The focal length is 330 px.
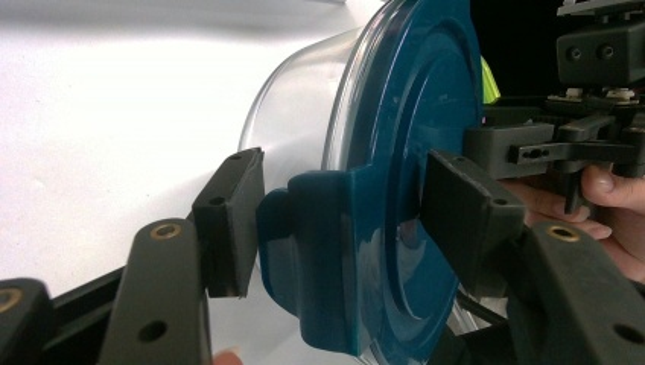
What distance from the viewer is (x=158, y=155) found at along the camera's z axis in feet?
0.540

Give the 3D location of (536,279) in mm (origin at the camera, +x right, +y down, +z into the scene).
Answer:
(42, 19, 63)

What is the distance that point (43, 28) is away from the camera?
15.1 cm

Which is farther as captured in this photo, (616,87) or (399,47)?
(616,87)

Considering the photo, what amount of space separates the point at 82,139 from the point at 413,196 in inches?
5.63

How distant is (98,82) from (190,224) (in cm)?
12.7

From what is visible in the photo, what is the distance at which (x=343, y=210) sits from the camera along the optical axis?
0.274 ft

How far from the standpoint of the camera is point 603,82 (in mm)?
185

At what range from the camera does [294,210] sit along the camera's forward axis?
8.9cm

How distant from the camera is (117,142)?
15.4 centimetres

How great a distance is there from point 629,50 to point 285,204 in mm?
200

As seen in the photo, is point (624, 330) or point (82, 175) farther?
point (82, 175)

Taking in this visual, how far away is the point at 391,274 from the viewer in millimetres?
106

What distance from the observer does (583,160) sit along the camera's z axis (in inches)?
5.72

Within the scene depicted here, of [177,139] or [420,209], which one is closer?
[420,209]

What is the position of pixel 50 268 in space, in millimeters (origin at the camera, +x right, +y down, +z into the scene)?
(-101, 32, 122)

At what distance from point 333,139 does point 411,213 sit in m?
0.041
